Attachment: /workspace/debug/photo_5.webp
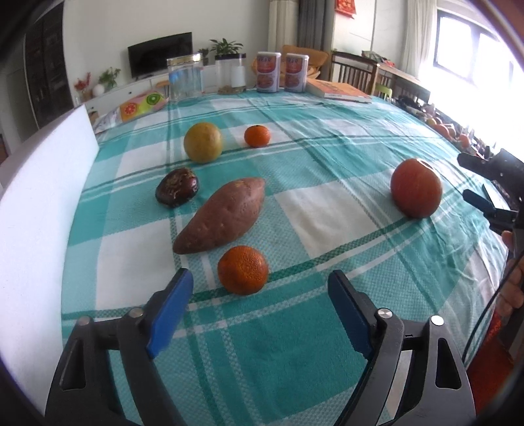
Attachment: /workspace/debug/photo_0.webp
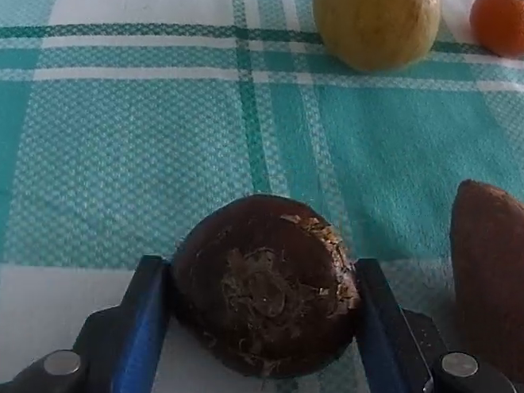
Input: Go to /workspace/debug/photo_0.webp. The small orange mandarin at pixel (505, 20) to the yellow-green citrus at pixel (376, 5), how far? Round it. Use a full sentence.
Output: The direct distance between the small orange mandarin at pixel (505, 20) and the yellow-green citrus at pixel (376, 5) works out to 3 inches.
